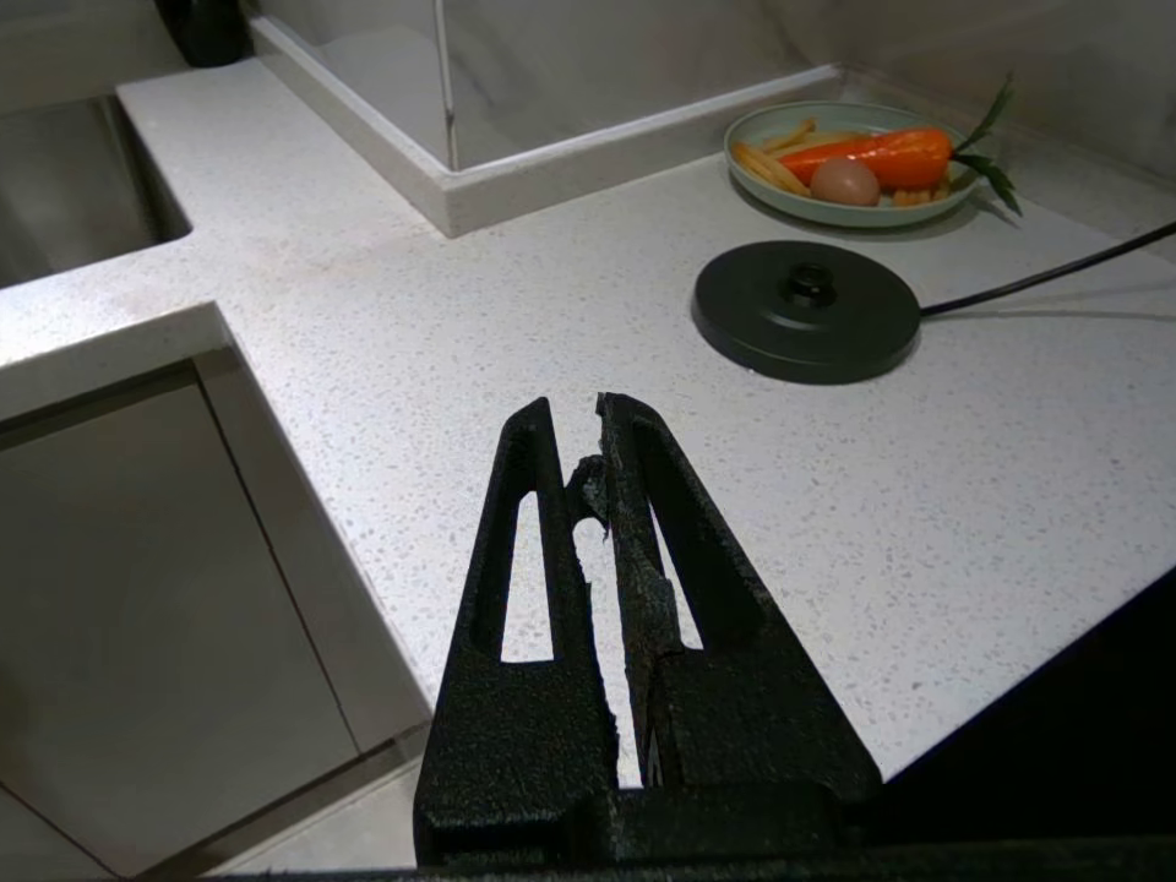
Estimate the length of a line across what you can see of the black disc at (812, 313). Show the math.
Physical span: about 13.9 cm
Edge pixels: (695, 294), (916, 330)
Span in pixels = sqrt((916 - 695)^2 + (330 - 294)^2) = 224 px
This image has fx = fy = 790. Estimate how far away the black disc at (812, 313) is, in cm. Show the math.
Depth = focal length * physical span / span in pixels = 790 * 13.9 / 224 = 49.0 cm
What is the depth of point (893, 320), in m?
0.496
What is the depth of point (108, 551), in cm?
66.7
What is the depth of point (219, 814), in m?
1.006
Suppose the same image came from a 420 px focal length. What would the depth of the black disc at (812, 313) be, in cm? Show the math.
Depth = focal length * physical span / span in pixels = 420 * 13.9 / 224 = 26.1 cm
